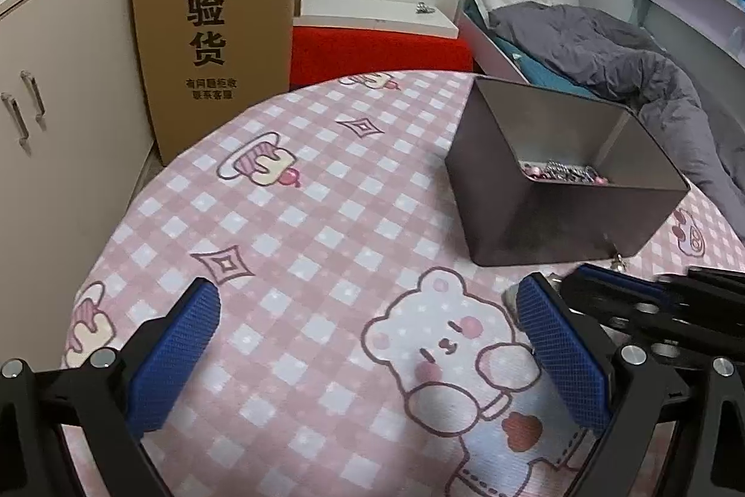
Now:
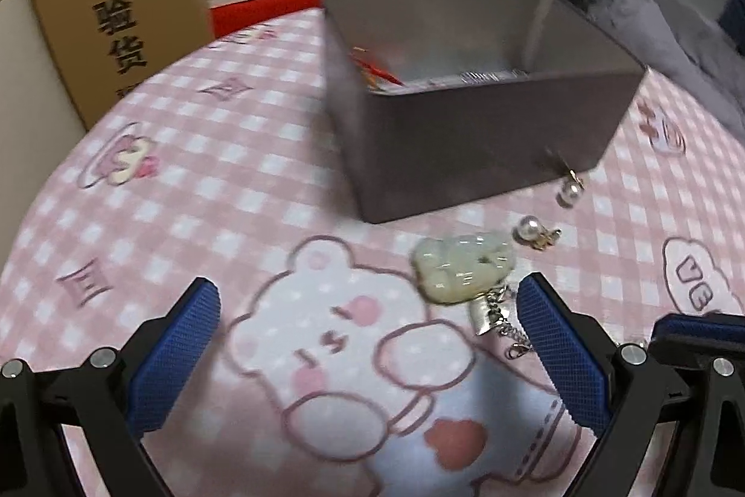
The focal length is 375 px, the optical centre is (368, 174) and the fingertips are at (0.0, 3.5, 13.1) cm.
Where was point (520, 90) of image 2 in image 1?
[605, 191]
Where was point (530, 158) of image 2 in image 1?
[596, 240]
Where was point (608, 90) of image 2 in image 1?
[662, 203]
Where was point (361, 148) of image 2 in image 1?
[484, 209]
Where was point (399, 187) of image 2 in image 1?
[513, 244]
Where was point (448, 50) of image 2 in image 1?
[543, 139]
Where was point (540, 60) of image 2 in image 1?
[608, 163]
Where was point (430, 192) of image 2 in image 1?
[528, 251]
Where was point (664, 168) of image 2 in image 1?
[685, 266]
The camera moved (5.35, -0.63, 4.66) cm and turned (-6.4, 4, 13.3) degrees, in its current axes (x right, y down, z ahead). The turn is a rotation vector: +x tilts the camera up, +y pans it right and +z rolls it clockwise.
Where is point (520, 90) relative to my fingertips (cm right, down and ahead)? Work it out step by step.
Same point in image 1: (605, 191)
Lens distortion: too large to triangulate
Depth by eye ~ 11.8 cm
Right of the camera ~ 5.2 cm
Down from the camera ~ -2.9 cm
Offset = (right, down, depth) - fingertips = (5.2, -2.9, 11.8) - (0.0, 3.5, 13.1) = (5.2, -6.4, -1.3) cm
Between the fingers? no
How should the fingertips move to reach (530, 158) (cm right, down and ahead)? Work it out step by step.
Same point in image 1: (596, 240)
Lens distortion: too large to triangulate
Depth by eye ~ 15.2 cm
Right of the camera ~ 7.1 cm
Down from the camera ~ -0.7 cm
Offset = (right, down, depth) - fingertips = (7.1, -0.7, 15.2) - (0.0, 3.5, 13.1) = (7.1, -4.2, 2.1) cm
Between the fingers? no
